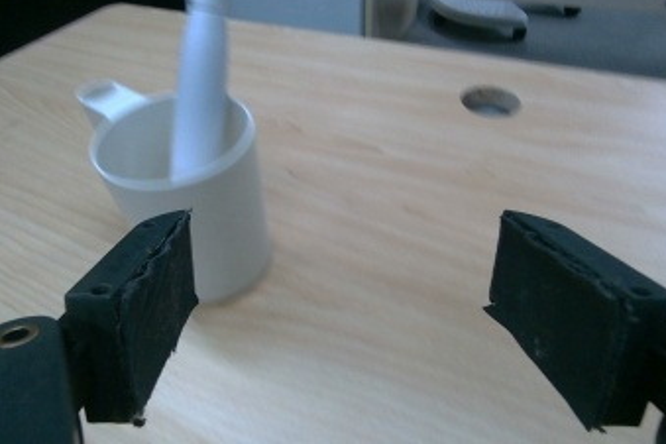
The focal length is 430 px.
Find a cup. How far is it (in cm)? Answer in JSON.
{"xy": [215, 199], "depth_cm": 20.6}
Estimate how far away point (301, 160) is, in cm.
33.2
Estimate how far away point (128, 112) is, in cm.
22.1
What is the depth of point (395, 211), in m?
0.29
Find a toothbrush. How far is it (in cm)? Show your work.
Location: (199, 81)
Edge pixels: (179, 73), (224, 77)
Size in the image = sqrt((224 - 179)^2 + (77 - 73)^2) = 45 px
Physical size: about 2.3 cm
Depth = focal length * physical size / size in the image = 430 * 2.3 / 45 = 22.0 cm
